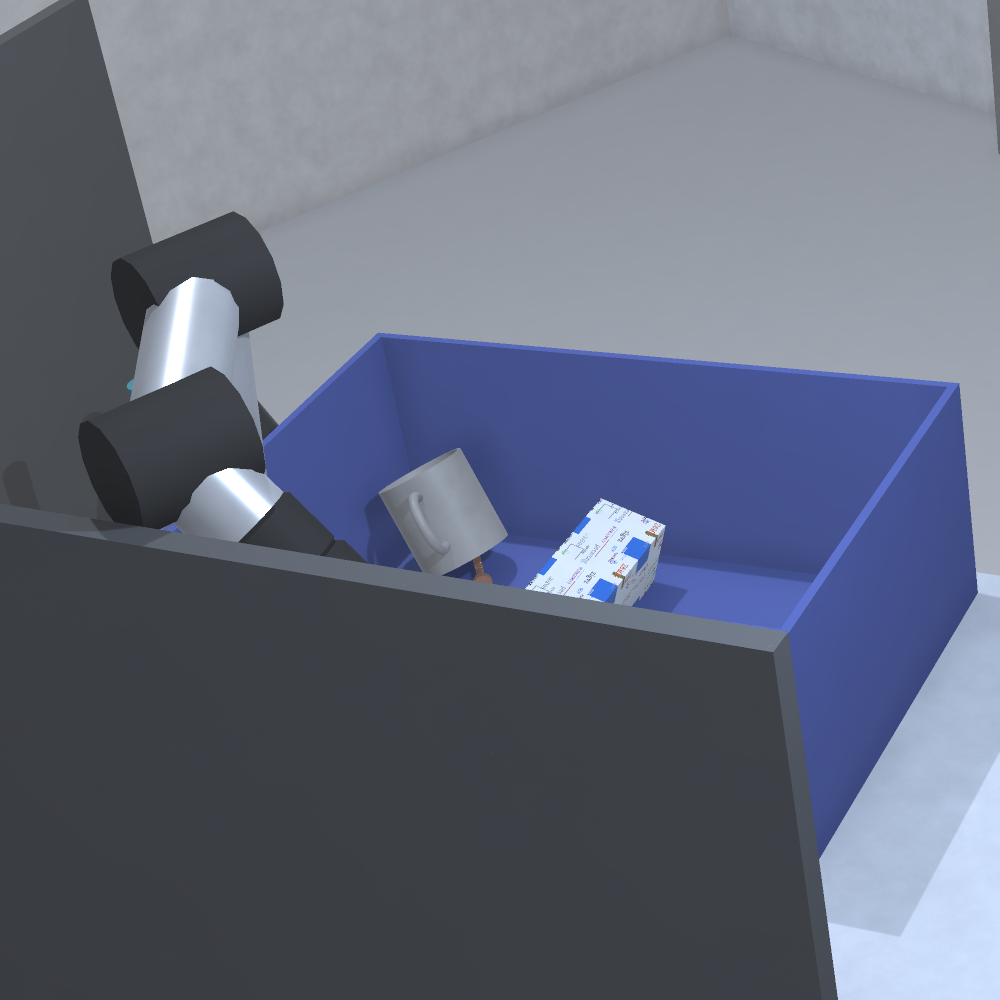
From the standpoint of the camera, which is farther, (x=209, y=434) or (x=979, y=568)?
(x=979, y=568)

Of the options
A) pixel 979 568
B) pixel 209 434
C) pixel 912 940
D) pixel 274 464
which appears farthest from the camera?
pixel 979 568

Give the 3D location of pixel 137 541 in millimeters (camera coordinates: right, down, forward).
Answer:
(-229, 26, 1566)

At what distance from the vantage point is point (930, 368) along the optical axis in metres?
4.304

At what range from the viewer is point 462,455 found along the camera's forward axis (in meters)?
2.411

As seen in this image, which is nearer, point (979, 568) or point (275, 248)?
point (979, 568)

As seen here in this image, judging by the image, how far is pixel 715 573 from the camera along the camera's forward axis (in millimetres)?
2370

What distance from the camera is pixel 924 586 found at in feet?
7.017

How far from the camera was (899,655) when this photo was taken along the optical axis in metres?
2.101

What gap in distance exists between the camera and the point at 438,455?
8.161 feet

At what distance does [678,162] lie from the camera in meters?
5.272

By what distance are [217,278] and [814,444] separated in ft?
2.404

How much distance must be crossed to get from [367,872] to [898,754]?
630mm

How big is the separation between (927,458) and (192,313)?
0.721m

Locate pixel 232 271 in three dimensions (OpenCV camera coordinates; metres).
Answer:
(-0.186, -0.159, 1.725)

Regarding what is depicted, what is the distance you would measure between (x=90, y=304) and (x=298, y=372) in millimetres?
2158

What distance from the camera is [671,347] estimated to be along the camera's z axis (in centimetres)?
454.0

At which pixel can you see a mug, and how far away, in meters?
(443,513), 2.382 meters
